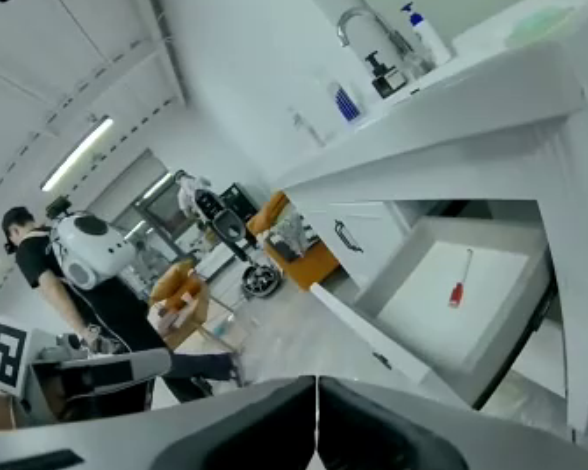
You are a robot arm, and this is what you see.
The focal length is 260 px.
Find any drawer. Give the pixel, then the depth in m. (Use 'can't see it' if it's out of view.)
column 457, row 295, 0.4 metres
